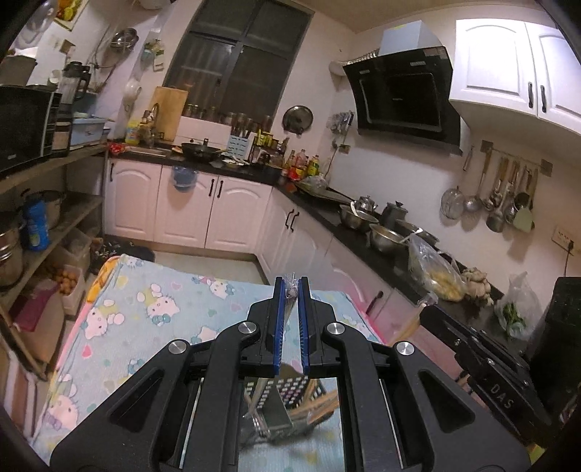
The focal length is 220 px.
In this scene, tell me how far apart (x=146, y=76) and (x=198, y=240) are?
5.077 feet

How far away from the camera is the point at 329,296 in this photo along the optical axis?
0.72m

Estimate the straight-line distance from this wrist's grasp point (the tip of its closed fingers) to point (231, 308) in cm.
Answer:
45.4

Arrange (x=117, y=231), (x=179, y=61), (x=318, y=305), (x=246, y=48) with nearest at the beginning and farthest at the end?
(x=318, y=305), (x=117, y=231), (x=179, y=61), (x=246, y=48)

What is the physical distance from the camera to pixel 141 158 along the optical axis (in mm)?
1180

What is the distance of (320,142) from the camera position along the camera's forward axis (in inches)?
83.25

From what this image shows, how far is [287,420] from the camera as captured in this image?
21.7cm

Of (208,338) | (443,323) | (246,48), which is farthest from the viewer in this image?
(246,48)

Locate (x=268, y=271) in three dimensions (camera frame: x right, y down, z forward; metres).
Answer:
(-0.148, 0.276, 1.544)

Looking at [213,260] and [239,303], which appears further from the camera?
[213,260]

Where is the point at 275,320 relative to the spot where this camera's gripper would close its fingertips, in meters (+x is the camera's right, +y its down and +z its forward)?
(-0.006, 0.001, -0.044)

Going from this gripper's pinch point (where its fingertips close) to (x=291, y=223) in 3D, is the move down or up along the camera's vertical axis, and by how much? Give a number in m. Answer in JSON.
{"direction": "up", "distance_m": 0.082}

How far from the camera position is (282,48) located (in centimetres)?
171.2

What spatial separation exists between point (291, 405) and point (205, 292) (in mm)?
372

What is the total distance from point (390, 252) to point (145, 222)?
1.54 metres

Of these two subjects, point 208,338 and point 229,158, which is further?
point 229,158

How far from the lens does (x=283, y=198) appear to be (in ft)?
4.82

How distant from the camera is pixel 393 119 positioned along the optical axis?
1200mm

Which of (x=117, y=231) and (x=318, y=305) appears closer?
(x=318, y=305)

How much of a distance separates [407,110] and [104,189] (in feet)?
6.60

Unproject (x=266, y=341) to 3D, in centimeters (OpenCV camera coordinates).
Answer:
(-0.9, 4.1, 7.6)

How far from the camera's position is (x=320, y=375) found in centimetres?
6.5

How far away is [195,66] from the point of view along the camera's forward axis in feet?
5.16

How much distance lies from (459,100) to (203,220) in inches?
67.02

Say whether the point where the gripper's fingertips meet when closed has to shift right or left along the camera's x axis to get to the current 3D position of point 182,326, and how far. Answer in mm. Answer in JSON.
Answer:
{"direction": "left", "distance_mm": 235}

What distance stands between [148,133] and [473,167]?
2.17 metres

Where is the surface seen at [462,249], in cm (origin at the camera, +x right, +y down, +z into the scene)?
(86.1, 8.8, 87.2)
